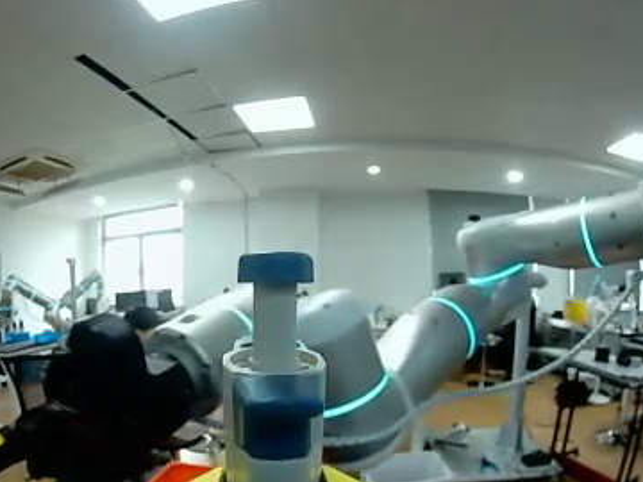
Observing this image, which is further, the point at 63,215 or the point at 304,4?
the point at 63,215

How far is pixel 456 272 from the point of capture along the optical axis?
525.2 centimetres

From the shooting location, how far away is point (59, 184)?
399.4cm

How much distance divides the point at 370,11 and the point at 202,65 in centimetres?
113.1

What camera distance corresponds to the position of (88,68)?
1.950 metres

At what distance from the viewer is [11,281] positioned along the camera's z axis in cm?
200.9

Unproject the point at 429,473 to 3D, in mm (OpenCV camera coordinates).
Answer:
(591, 1133, 1603)

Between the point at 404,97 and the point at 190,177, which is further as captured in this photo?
the point at 190,177

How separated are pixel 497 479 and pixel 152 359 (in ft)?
7.034

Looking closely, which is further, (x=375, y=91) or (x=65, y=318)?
(x=375, y=91)

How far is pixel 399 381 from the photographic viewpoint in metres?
0.352

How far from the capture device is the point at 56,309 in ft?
7.420

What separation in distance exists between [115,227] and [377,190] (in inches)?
164.79

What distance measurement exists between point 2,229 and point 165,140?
9.234 feet

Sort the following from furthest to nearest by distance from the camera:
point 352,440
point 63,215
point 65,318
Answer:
point 63,215
point 65,318
point 352,440

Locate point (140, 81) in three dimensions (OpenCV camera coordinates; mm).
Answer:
(-1190, -1195, 2288)

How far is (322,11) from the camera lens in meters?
1.842

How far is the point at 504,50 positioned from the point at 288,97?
1.657 meters

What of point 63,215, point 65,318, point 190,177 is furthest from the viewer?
point 63,215

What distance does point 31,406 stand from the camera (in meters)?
1.074

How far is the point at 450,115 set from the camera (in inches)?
123.62

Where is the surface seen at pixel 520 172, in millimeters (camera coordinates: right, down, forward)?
(2461, -968, 4224)

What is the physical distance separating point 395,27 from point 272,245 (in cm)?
385.5
